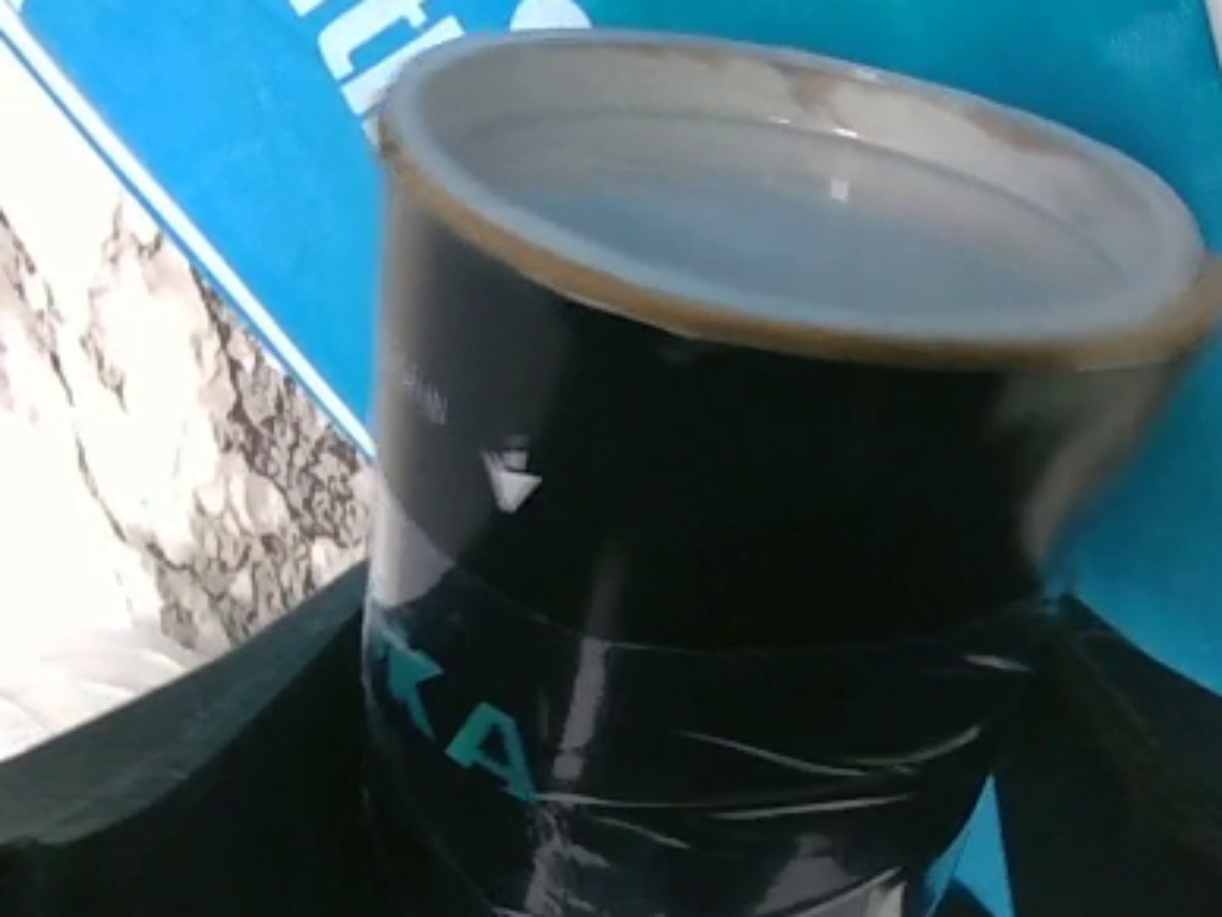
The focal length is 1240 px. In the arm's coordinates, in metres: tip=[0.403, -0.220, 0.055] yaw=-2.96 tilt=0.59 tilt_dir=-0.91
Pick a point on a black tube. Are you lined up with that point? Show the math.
Black tube: at (681, 707)
Spot straight below the gripper: (699, 592)
Offset right in the image ≈ 0.016 m
Offset up in the image ≈ 0.017 m (measured parallel to the ground, though from here the point appears below the landing spot)
Image right, in the arm's axes = (cos(yaw), sin(yaw)) = (cos(-2.96), sin(-2.96)) = (-0.984, -0.181)
Image up, in the arm's axes = (-sin(yaw), cos(yaw)) = (0.181, -0.984)
Move = offset right * image right + offset up * image up = 0.016 * (-0.984, -0.181) + 0.017 * (0.181, -0.984) = (-0.013, -0.020) m
New position = tip + move = (0.403, -0.220) + (-0.013, -0.020) = (0.390, -0.240) m
Distance to move = sqrt((-0.013)^2 + (-0.020)^2) = 0.024 m
Lined up (within 0.02 m)? 0.024 >= 0.02, so no
